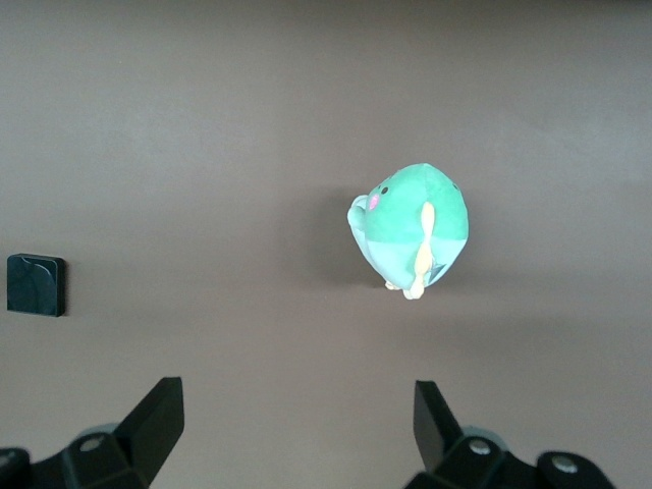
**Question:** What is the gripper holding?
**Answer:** Nothing

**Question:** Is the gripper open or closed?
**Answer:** Open

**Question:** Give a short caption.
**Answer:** Teal plush toy and dark square object

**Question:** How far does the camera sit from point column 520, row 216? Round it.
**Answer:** Its depth is about 0.54 m.

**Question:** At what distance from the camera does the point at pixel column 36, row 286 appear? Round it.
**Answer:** Maybe 0.55 m.

